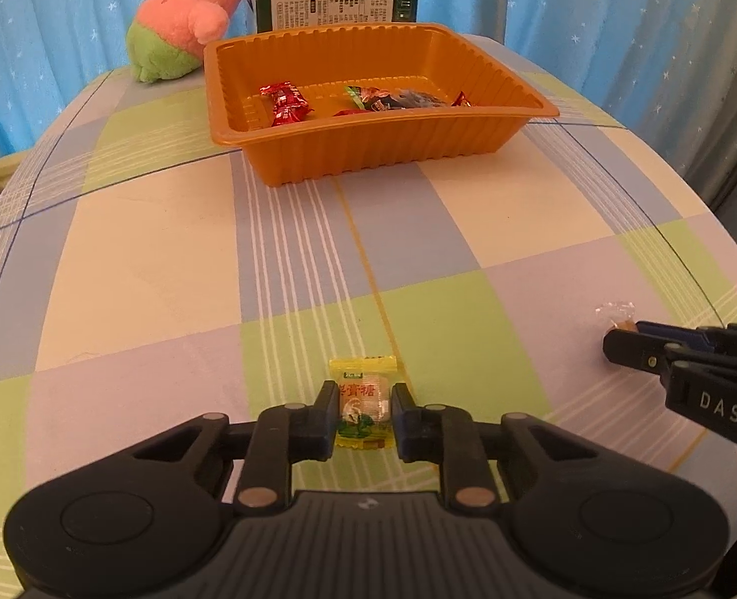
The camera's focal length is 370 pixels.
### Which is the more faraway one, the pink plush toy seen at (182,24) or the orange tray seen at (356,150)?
the pink plush toy

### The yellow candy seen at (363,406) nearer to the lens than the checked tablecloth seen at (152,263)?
yes

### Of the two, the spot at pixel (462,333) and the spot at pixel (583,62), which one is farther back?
the spot at pixel (583,62)

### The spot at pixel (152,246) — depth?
roughly 0.218 metres

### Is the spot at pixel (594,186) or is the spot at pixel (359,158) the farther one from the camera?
the spot at pixel (594,186)

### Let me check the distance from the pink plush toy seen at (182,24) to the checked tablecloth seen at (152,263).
roughly 0.350 metres

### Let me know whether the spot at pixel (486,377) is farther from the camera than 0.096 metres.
yes

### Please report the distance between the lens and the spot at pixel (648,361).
roughly 0.143 metres

